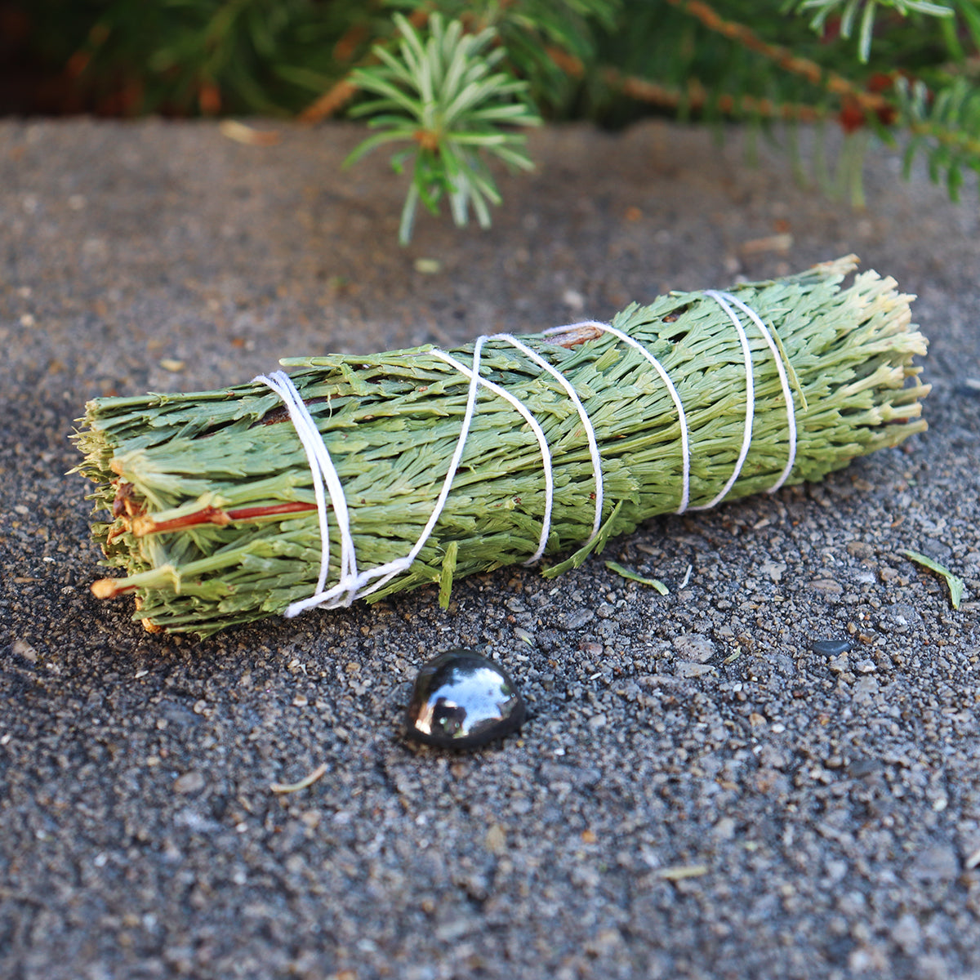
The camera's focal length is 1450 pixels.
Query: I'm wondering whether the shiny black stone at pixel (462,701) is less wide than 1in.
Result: yep
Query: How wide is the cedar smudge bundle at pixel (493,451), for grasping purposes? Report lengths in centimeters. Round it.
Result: 3cm
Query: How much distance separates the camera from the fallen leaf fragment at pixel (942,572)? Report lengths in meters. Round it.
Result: 0.19m
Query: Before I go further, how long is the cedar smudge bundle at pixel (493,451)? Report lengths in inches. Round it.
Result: 4in
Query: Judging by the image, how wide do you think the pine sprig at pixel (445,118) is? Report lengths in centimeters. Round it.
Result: 3cm
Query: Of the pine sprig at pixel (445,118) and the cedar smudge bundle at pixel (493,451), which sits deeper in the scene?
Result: the pine sprig
